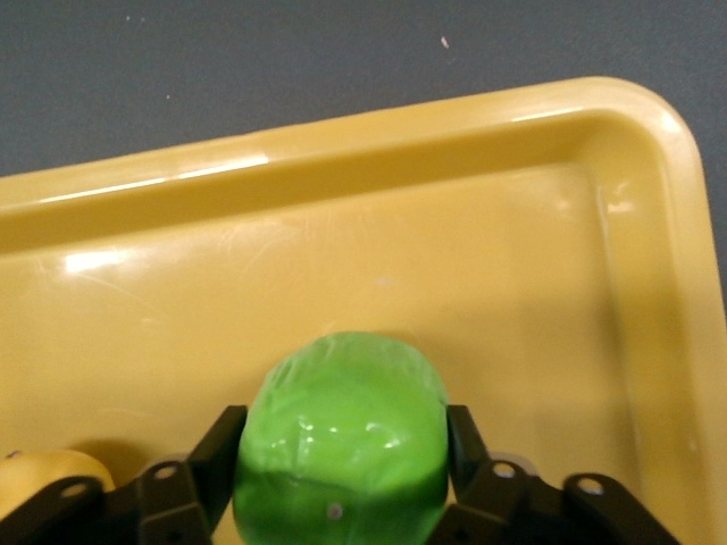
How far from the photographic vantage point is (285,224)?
17.7cm

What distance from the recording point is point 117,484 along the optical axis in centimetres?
18.1

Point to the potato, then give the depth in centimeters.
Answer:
[46,468], 15.2 centimeters

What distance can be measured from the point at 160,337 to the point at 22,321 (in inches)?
2.33

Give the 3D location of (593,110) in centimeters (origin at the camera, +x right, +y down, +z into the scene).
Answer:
(8.1, -5.9, 15.6)

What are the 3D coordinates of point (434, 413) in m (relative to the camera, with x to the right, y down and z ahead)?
(0.021, 0.042, 0.133)

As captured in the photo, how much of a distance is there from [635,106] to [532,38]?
50 mm

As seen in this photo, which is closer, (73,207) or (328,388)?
(328,388)

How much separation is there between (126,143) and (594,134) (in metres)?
0.185

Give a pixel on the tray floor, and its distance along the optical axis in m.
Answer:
[477, 295], 0.175 m

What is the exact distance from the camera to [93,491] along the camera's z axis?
10.3 centimetres

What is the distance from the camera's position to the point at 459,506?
91mm

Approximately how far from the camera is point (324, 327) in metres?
0.177

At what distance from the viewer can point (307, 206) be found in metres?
0.179

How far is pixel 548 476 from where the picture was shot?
17.5 centimetres

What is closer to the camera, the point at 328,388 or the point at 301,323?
the point at 328,388

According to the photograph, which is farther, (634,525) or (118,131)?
(118,131)

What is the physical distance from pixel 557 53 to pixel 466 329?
116 mm

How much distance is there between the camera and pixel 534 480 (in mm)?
114

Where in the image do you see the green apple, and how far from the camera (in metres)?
(341, 437), 0.120 metres
